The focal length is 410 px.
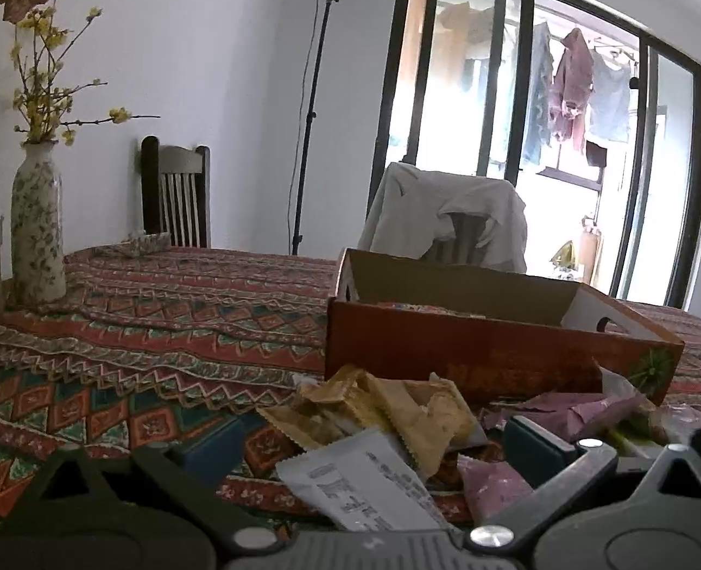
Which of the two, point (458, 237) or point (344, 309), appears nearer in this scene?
point (344, 309)

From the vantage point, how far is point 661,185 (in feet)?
7.498

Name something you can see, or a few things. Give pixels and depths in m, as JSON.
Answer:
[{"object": "white packet", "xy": [362, 480], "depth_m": 0.171}, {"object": "cardboard box", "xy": [465, 355], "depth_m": 0.288}]

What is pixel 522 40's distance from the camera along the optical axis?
1911 mm

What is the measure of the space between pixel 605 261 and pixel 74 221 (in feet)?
13.814

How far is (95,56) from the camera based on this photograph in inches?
21.99

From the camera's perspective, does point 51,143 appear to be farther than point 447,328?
Yes

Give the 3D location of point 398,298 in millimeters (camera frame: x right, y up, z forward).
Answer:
(61, -17, 517)

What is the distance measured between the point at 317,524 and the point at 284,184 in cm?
193.0

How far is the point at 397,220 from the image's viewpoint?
1.314 m

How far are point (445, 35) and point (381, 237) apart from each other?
5.152 feet

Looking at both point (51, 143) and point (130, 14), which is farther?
point (130, 14)

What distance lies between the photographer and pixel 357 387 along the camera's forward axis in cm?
23.9

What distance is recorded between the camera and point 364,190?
2.071 metres

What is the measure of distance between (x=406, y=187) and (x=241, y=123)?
796 mm

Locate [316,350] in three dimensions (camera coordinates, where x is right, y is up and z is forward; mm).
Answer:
(-31, -60, 373)

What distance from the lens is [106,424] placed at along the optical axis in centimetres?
21.7

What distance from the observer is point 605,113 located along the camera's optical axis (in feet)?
8.692
